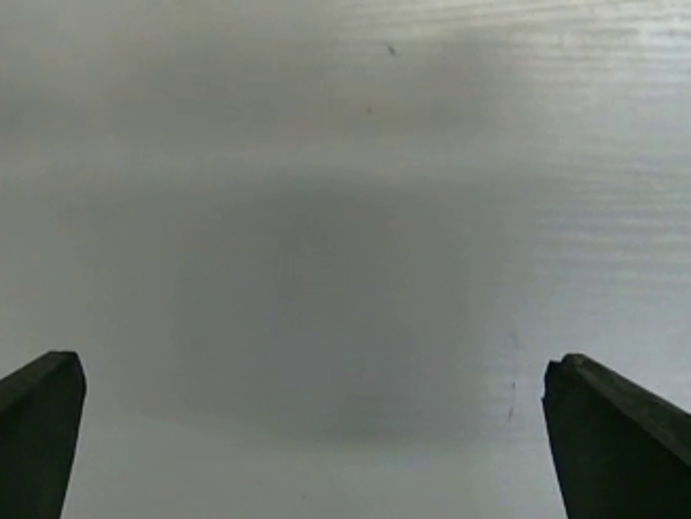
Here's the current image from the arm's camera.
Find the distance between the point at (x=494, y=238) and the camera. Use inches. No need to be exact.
Roughly 11 in from the viewpoint.
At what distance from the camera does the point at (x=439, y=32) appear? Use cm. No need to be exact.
It's 26 cm away.
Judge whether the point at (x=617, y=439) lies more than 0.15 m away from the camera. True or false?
False.
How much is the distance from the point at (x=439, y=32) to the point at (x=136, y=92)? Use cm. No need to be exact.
Straight line: 10 cm.
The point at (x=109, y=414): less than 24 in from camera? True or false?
True.
